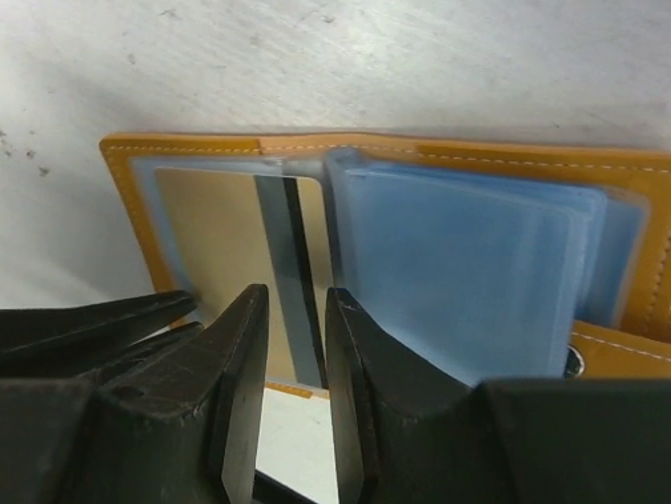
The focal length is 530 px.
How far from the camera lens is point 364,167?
0.131 meters

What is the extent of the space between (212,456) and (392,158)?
90mm

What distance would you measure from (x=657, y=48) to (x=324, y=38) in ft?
0.229

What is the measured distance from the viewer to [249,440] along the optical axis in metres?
0.102

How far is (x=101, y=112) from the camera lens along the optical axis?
0.516 feet

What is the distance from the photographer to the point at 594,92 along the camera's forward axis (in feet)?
0.372

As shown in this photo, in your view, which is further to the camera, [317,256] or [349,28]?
[317,256]

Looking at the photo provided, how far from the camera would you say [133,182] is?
163 mm

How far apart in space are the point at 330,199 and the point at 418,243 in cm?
2.6

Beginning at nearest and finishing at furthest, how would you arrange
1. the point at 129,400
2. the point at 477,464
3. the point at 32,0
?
the point at 477,464 < the point at 129,400 < the point at 32,0

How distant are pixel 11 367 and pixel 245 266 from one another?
0.231 ft

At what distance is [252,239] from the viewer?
15.7cm

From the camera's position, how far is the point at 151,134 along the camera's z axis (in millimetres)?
154

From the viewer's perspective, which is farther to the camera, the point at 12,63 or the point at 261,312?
the point at 12,63

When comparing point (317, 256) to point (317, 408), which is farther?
point (317, 408)

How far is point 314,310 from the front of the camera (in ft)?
0.539

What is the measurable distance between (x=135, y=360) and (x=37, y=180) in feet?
0.269

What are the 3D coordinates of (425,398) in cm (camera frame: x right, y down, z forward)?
(1.2, 2.0, 7.4)

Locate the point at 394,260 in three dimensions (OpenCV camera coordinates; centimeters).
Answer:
(1.5, 0.2, 14.0)

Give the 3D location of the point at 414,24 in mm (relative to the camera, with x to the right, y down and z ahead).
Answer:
(18, -51, 116)

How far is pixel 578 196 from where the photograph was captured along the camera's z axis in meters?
0.116

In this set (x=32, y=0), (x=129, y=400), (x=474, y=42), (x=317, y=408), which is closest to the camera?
(x=129, y=400)

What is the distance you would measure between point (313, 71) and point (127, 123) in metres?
0.065
